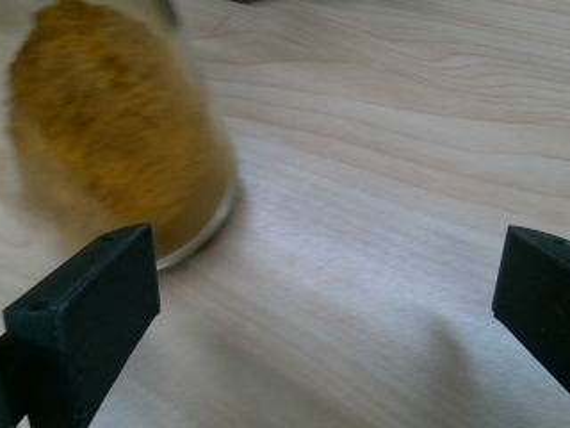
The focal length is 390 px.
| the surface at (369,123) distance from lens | 12.2 centimeters. |
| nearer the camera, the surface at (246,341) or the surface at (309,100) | The surface at (246,341). |
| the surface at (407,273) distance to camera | 9.7 centimeters. |
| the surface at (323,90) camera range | 12.9 centimeters. |
